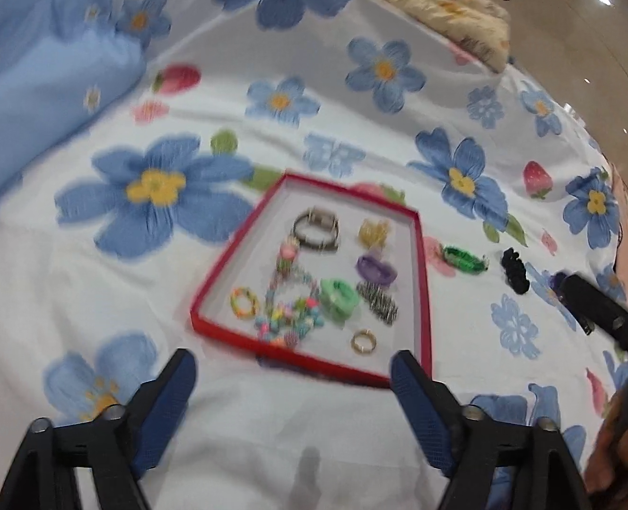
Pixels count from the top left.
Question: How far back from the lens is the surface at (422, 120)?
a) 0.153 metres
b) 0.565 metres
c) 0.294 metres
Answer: b

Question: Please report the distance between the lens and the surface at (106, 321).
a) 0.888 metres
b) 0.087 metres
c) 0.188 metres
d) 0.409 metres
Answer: c

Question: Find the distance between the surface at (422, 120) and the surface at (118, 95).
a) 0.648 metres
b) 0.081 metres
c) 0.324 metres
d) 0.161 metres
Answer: a

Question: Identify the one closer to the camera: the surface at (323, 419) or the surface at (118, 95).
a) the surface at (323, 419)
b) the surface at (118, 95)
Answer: a

